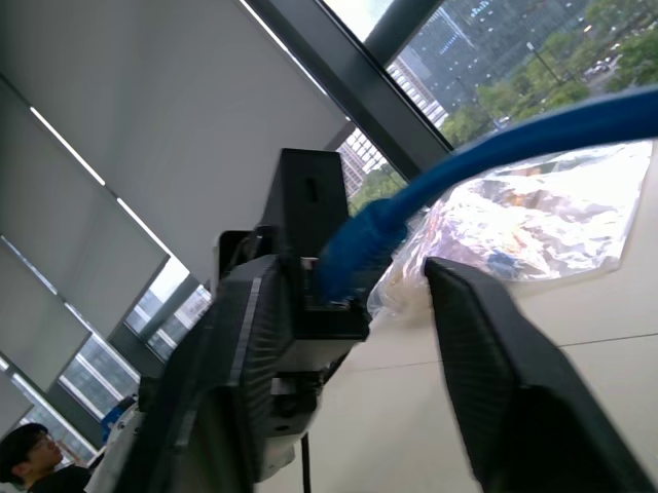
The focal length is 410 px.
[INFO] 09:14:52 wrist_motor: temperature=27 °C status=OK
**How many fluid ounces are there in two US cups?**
16 US fluid ounces

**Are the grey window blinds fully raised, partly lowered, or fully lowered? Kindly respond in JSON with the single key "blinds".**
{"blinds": "partly lowered"}

**From the camera, how far is the plug located at [356, 252]? [mm] Roughly is fine. Leave out the unit.**
82

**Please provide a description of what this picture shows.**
A tilted view between two black gripper fingers shows a blue cable running to a black device, with a clear plastic bag on a pale surface, windows with grey blinds behind, and a dark-haired person at the lower left.

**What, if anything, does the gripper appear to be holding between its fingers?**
Nothing appears to be gripped.

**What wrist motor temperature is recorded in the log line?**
27 °C

**Which is nearest the camera out of the spot at [330, 216] and the spot at [329, 260]?**
spot at [329, 260]

